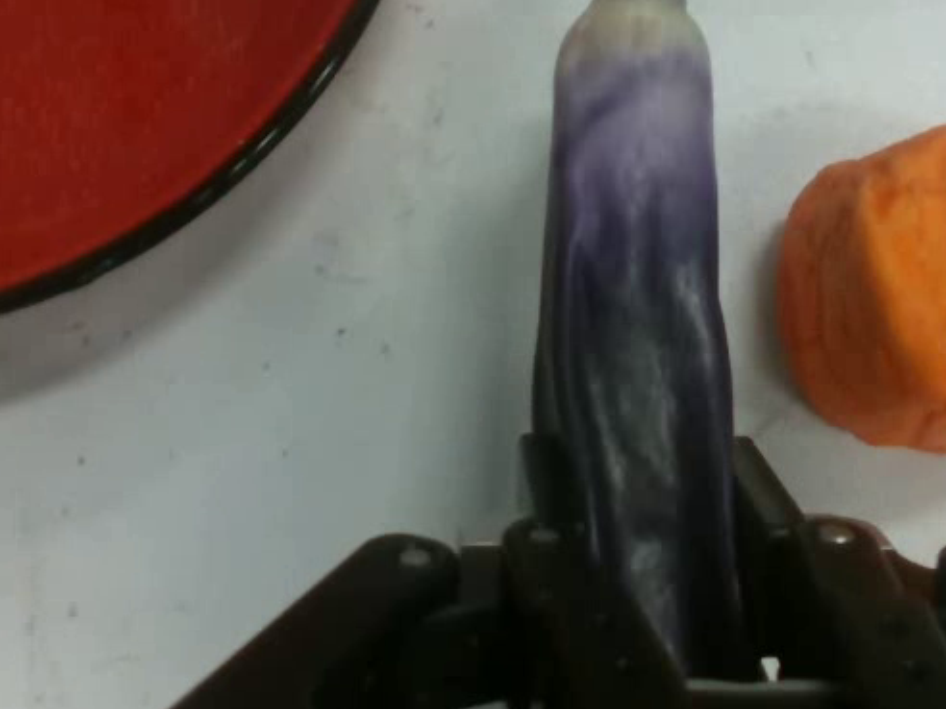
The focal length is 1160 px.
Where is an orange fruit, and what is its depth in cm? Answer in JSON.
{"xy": [925, 281], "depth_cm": 19.9}
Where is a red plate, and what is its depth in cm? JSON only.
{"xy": [64, 43], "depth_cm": 28.1}
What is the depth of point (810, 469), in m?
0.245
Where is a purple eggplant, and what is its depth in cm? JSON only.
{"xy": [639, 310], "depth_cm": 16.8}
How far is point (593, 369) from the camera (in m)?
0.167
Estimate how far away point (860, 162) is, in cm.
21.4
